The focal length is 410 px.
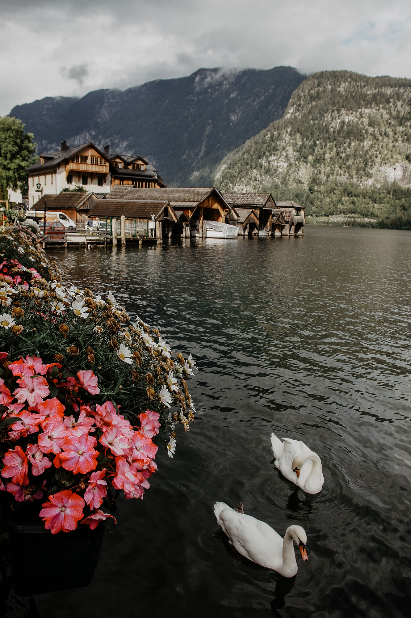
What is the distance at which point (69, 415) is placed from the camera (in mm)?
2955

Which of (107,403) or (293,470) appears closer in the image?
(107,403)

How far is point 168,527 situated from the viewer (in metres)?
4.71

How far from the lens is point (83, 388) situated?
3164mm

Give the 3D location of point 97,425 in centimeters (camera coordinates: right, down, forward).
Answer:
(-75, 81, 283)

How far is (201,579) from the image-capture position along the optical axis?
4.06 metres

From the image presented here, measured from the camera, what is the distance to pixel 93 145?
68812 millimetres

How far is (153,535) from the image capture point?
4.55 meters

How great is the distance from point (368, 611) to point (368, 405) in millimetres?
4756

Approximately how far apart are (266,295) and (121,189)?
141 ft

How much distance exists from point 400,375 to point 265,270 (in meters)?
17.9

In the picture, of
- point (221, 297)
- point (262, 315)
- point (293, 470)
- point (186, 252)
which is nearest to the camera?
point (293, 470)

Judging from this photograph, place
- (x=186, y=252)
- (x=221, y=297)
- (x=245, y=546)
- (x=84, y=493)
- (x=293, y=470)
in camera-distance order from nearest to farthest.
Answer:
(x=84, y=493) < (x=245, y=546) < (x=293, y=470) < (x=221, y=297) < (x=186, y=252)

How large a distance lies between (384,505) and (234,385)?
13.1ft

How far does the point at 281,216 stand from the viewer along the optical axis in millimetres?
73062

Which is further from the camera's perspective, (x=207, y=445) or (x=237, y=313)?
(x=237, y=313)

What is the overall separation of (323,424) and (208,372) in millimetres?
3016

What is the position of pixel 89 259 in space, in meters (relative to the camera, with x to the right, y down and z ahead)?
(-8.34, -3.56, 29.36)

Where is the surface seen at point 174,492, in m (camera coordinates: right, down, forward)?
(-0.40, 2.38, 5.32)

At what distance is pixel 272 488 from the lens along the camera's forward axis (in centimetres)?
559

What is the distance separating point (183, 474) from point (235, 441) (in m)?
1.22

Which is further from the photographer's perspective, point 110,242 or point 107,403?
point 110,242

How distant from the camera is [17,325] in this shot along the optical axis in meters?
3.02
